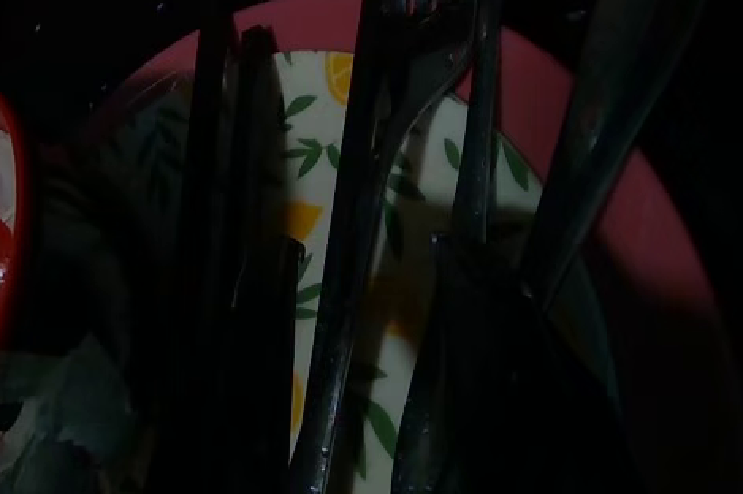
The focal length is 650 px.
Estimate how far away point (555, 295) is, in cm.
11.0
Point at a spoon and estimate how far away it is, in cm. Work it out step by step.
Position in the image: (620, 57)
Endpoints: (573, 87), (646, 118)
Apparent size = sqrt((646 - 573)^2 + (118 - 87)^2) = 79 px
Actual size ≈ 1.3 cm
Distance = focal length * actual size / apparent size = 650 * 1.3 / 79 = 10.7 cm
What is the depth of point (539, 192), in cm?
12.6
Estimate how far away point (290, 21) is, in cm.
17.9
